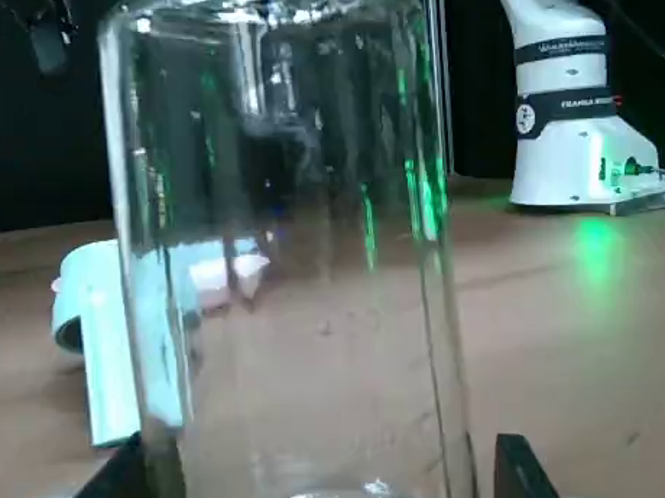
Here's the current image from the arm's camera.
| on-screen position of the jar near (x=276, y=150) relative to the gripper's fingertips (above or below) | above |
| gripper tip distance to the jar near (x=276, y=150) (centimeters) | 8.8 |
